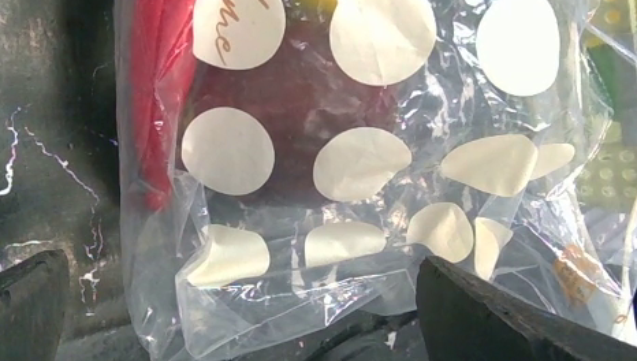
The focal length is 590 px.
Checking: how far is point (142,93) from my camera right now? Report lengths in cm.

16 cm

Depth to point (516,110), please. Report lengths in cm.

18 cm

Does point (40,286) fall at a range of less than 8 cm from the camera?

no

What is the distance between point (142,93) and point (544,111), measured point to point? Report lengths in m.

0.12 m

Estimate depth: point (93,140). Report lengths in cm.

21 cm

